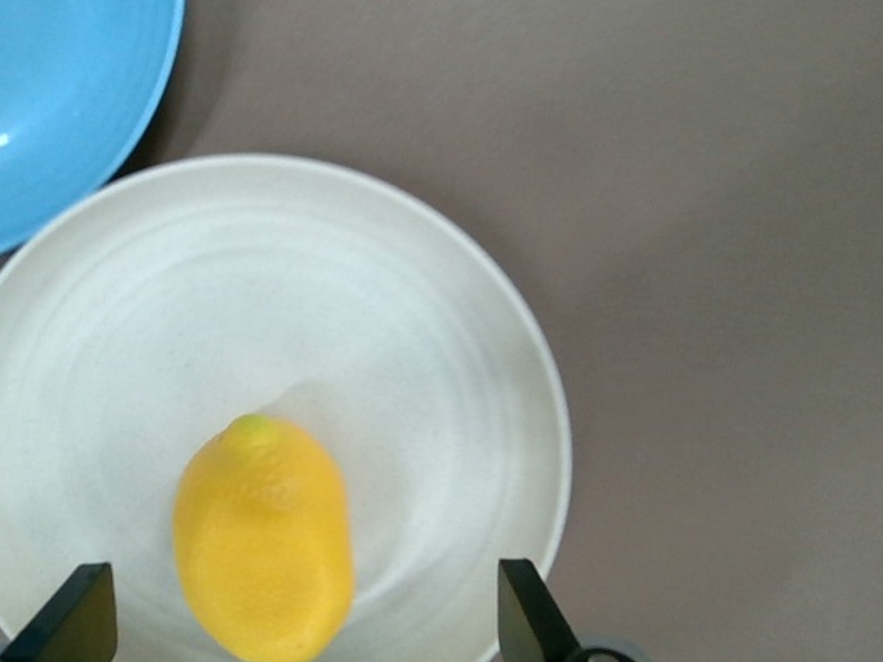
1. To tow the plate at (x=217, y=289) toward the nearer side edge of the picture, do you pull it left?
yes
2. Which half of the photo should I crop off to remove the part of the plate at (x=217, y=289), left or right?
left
3. Which side edge of the frame is the lemon closest to: right or left?
left
